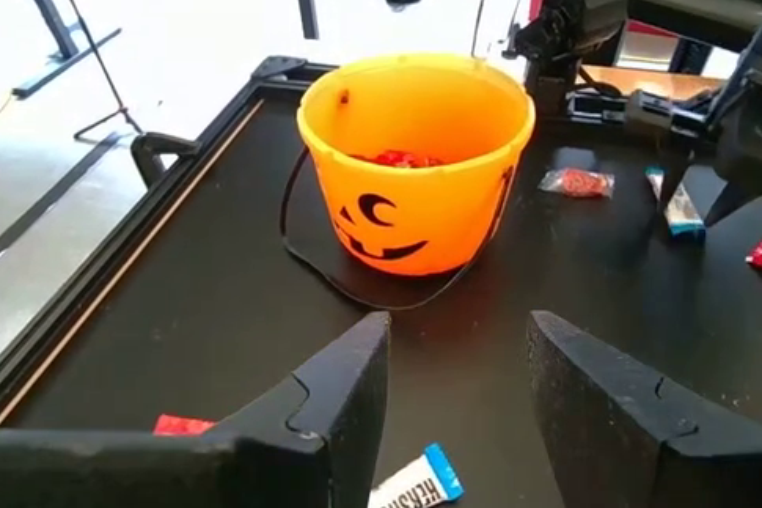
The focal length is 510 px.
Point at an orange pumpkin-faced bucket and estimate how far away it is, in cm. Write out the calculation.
Pixel: (434, 106)
Endpoints: (415, 55), (415, 274)
Size in pixels = 274 - 55 = 219 px
Real size: about 19.3 cm
Depth = focal length * real size / size in pixels = 510 * 19.3 / 219 = 44.9 cm
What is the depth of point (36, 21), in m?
2.918
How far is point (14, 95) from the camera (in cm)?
237.5
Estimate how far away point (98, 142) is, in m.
2.094
